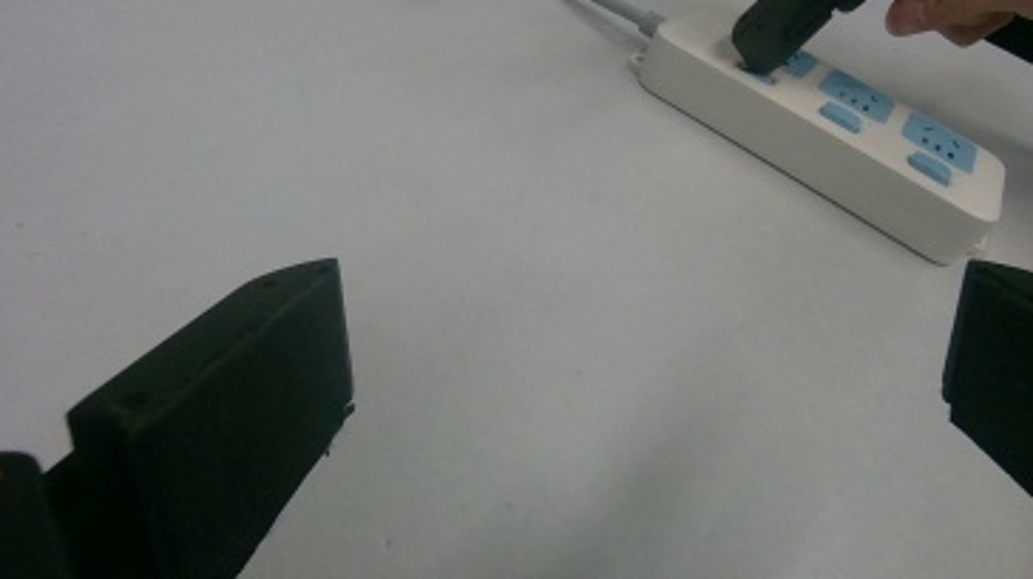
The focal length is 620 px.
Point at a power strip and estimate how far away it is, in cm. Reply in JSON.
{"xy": [881, 160], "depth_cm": 25.4}
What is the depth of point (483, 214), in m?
0.210
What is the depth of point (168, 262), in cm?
16.5
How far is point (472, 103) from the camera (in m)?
0.253
